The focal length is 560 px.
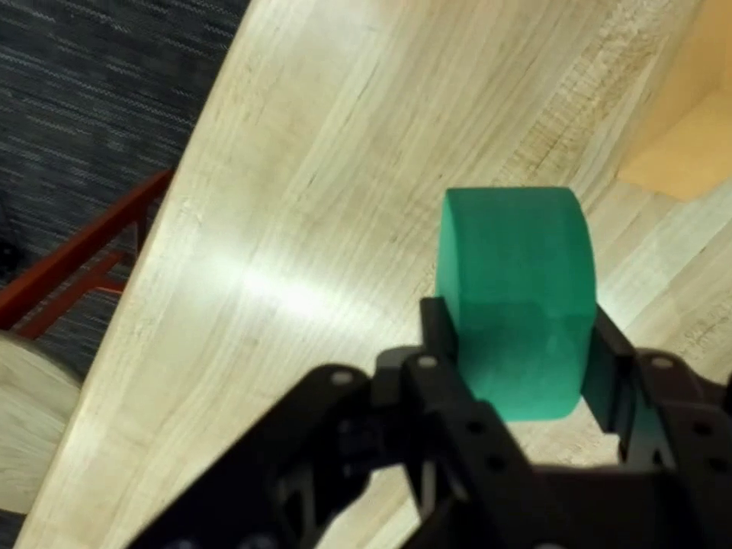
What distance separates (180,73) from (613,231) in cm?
118.5

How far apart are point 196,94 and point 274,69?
1099mm

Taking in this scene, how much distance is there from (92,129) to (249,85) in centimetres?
123.2

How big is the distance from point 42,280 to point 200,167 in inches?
30.56

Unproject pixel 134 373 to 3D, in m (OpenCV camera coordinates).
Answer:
(-0.138, 0.060, 0.349)

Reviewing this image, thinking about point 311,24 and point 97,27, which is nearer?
point 311,24

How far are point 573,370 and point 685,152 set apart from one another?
0.423ft

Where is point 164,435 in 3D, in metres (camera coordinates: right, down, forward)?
(-0.128, 0.103, 0.369)

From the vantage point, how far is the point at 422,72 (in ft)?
0.82

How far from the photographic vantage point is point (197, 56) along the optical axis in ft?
4.03

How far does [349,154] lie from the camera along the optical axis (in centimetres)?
27.2

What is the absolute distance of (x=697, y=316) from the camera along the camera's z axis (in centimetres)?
28.5

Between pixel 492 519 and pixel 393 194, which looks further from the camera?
pixel 393 194

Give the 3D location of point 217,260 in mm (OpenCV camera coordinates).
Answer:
(-79, -8, 308)

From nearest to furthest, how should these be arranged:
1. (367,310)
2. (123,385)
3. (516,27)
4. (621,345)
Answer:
(621,345)
(516,27)
(367,310)
(123,385)

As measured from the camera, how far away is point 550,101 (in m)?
0.25

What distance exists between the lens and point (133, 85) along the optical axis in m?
1.27

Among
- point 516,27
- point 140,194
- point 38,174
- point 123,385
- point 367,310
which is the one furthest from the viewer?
point 38,174

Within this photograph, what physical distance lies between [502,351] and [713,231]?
0.18 metres

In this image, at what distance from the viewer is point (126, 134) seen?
4.354 feet

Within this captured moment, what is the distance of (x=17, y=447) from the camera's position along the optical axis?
82.5cm

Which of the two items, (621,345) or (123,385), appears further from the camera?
(123,385)

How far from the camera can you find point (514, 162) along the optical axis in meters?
0.26
